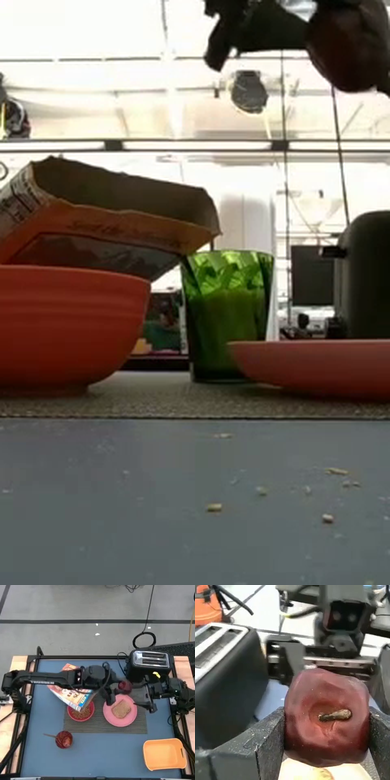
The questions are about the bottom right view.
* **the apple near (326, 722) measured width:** 44 mm
